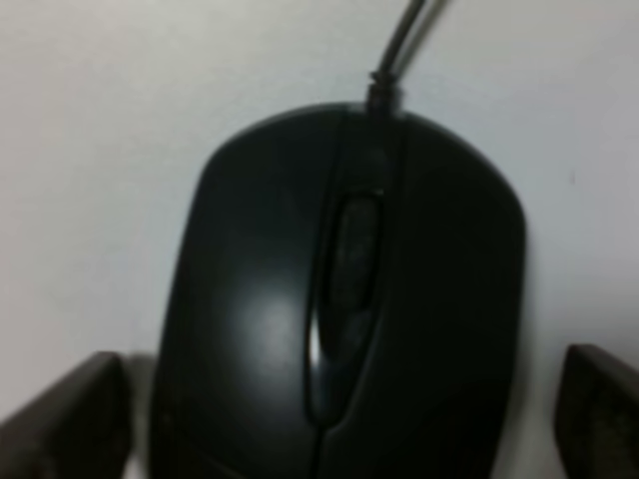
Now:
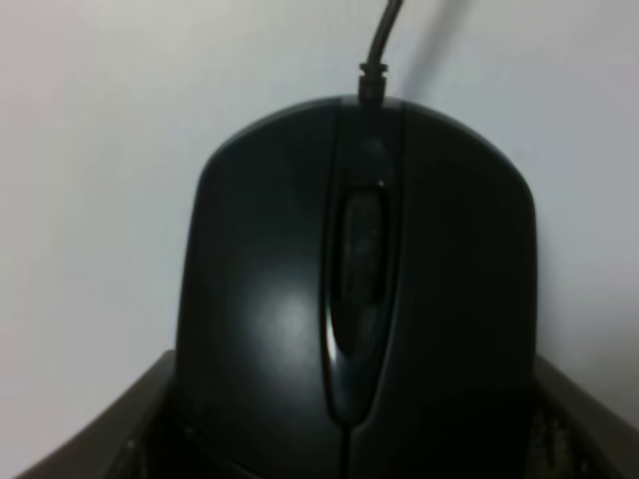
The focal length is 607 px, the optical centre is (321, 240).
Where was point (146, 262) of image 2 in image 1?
[144, 291]
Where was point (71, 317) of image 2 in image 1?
[59, 351]
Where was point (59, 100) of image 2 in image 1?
[47, 105]
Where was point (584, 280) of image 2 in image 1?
out of view
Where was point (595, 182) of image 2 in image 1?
out of view
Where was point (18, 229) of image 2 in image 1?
[0, 250]
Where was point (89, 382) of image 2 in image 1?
hidden
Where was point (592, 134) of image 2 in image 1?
out of view
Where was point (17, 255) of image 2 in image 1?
out of view
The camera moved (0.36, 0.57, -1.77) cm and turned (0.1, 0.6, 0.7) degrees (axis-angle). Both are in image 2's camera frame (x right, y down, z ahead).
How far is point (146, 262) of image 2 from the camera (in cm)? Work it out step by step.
Same point in image 1: (144, 291)
Lens distortion: small
Without the rotation = (144, 291) rotated by (-0.1, -0.6, -0.7) degrees = (138, 294)
Parallax in y = 294 − 262 = 32 px
Pixels from centre = 294 − 240 = 54 px
Depth = (focal length × move down − pixels from centre × move ahead) ÷ parallax = (607 × 0.57 − 54 × (-1.77)) ÷ 32 = (345.99 − (-95.58)) ÷ 32 = 441.57 ÷ 32 = 13.8 cm
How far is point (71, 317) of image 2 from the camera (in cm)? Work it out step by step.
Same point in image 1: (59, 351)
Lens distortion: small
Without the rotation = (59, 351) rotated by (-0.1, -0.6, -0.7) degrees = (53, 356)
Parallax in y = 356 − 317 = 39 px
Pixels from centre = 356 − 240 = 116 px
Depth = (focal length × move down − pixels from centre × move ahead) ÷ parallax = (607 × 0.57 − 116 × (-1.77)) ÷ 39 = (345.99 − (-205.32)) ÷ 39 = 551.31 ÷ 39 = 14.1 cm
